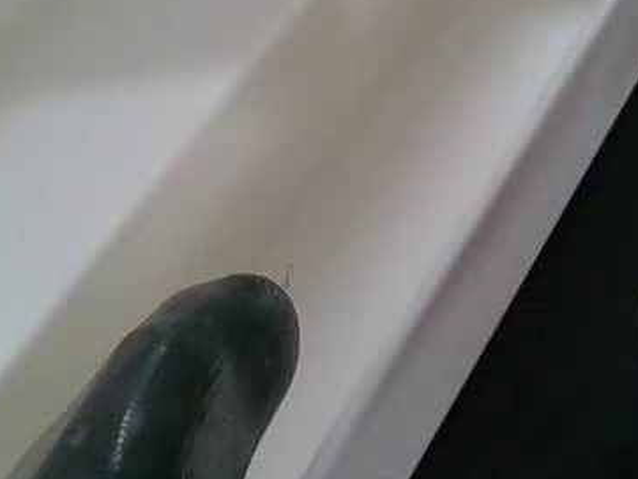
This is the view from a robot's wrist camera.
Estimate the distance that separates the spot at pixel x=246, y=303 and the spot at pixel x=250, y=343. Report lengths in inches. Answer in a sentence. The segment joining the spot at pixel x=246, y=303 and the spot at pixel x=250, y=343 has a length of 0.2 inches.
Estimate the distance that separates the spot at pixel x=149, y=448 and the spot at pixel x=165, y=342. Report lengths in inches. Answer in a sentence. The segment joining the spot at pixel x=149, y=448 and the spot at pixel x=165, y=342 has a length of 0.5 inches.
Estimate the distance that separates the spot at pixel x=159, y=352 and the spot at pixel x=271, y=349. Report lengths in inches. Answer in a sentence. The segment joining the spot at pixel x=159, y=352 and the spot at pixel x=271, y=349 has a length of 1.0 inches.
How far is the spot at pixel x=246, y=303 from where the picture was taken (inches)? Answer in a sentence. The range from the camera to the spot at pixel x=246, y=303 is 3.5 inches.
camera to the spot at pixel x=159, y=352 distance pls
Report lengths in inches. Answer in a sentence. From the lens, the spot at pixel x=159, y=352 is about 2.8 inches away.
